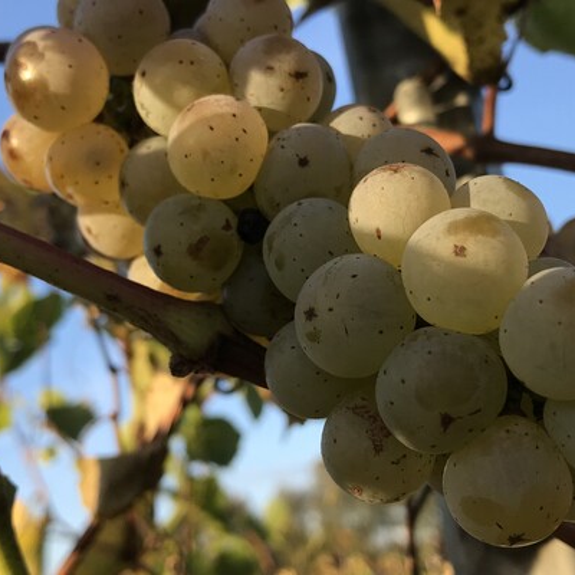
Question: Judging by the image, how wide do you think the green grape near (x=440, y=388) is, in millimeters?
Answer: 15 millimeters

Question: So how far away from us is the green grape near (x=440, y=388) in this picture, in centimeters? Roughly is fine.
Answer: 13 centimeters

